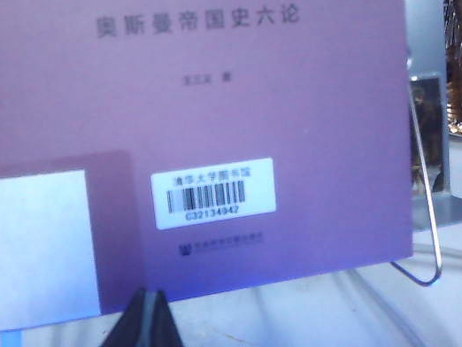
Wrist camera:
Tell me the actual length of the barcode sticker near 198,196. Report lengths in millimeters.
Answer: I make the barcode sticker near 198,196 about 38 millimeters.
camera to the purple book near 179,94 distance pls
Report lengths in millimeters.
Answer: 122 millimeters or so.
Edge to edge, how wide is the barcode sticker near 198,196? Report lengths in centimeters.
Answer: Close to 1.7 centimeters.
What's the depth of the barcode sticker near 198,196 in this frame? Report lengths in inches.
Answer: The depth is 4.9 inches.
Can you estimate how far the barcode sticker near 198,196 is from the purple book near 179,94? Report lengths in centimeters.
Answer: Estimated: 3.2 centimeters.
